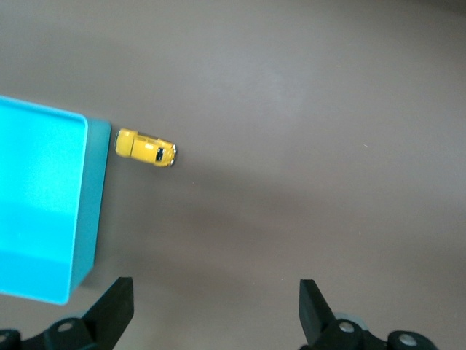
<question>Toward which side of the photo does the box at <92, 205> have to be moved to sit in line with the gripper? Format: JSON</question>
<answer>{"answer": "right"}</answer>
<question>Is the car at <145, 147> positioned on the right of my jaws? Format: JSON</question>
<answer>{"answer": false}</answer>
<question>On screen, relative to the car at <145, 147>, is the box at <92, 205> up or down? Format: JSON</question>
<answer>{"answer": "down"}</answer>
